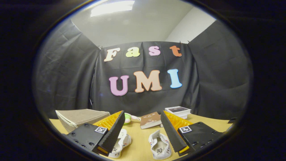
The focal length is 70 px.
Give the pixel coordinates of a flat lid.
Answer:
(81,117)

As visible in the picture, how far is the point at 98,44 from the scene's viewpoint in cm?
126.1

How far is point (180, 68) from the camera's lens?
1070mm

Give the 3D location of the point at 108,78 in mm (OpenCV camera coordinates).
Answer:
(-556, -77, 1035)

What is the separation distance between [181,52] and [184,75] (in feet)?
1.85

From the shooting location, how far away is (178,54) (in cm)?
114.6

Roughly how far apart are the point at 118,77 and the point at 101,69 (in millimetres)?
379

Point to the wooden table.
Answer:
(139, 145)

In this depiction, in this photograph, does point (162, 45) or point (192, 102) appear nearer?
point (192, 102)

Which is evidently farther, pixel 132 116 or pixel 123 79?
pixel 123 79

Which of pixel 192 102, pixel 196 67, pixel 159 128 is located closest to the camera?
pixel 159 128

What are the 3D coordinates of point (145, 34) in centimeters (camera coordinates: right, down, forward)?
(1.4, -137.6, 140.8)

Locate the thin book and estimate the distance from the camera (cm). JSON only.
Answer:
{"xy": [150, 120], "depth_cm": 49.1}

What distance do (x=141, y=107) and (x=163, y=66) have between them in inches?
29.84

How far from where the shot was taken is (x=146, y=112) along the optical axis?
93.0cm

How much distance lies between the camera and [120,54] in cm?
113.9

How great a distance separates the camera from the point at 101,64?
3.566ft

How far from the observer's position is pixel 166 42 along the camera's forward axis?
1230mm

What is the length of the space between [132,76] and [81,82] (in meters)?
0.83

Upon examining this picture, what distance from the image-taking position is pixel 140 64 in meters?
1.08
